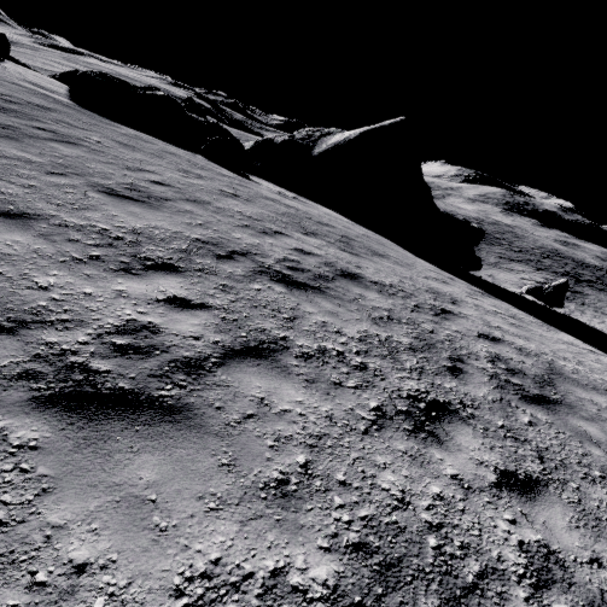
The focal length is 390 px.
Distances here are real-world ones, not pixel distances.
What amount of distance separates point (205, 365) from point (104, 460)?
1.38m

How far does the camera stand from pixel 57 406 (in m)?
2.88

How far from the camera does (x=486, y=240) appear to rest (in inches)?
2245

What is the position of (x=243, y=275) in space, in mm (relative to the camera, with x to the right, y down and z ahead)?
(-996, -463, 6265)

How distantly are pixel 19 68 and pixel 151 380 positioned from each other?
2680 cm

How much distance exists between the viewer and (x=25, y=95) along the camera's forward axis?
13813 millimetres

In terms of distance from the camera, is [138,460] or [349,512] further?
[349,512]

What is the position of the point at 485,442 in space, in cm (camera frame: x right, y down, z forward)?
(200, 152, 436)

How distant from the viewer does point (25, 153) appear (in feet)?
26.3

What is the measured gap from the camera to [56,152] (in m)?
8.80

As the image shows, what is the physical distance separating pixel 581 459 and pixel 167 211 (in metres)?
7.70

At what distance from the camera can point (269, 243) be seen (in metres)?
8.19

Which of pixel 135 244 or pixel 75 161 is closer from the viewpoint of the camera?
pixel 135 244

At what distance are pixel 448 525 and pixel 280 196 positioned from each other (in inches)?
519

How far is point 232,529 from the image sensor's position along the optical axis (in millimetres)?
2521

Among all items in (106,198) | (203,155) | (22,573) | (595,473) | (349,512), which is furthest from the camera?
(203,155)

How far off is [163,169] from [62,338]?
28.9ft

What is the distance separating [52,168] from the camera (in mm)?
7770

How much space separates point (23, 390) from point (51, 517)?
1.11 meters

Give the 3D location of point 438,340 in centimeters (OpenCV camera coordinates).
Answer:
(226, 62, 659)

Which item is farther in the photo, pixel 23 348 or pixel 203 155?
pixel 203 155

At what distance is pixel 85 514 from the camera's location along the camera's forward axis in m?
2.30

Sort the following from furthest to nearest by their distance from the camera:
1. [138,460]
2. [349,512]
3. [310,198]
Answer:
[310,198] → [349,512] → [138,460]
